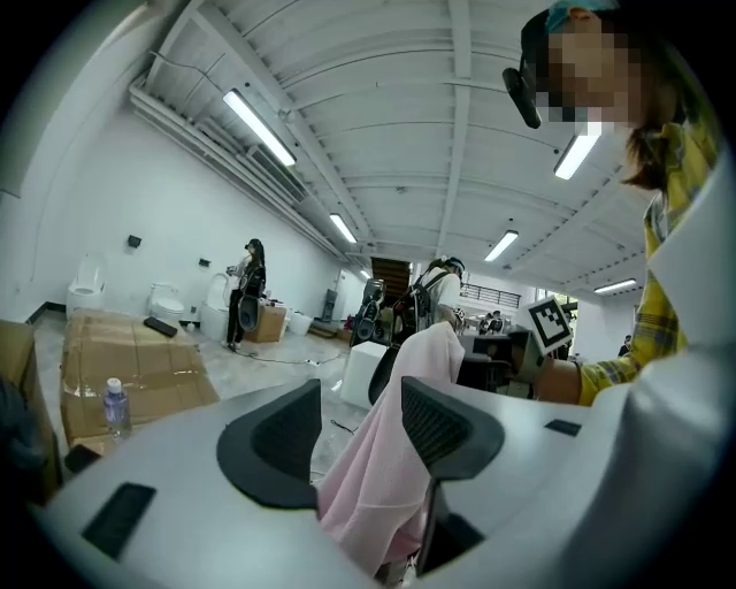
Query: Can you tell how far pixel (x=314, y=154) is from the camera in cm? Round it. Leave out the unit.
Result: 178
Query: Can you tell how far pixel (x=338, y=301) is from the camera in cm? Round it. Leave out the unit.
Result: 552
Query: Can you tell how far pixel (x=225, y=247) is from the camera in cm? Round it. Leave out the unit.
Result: 241
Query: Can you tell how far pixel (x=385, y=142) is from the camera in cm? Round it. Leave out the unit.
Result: 159
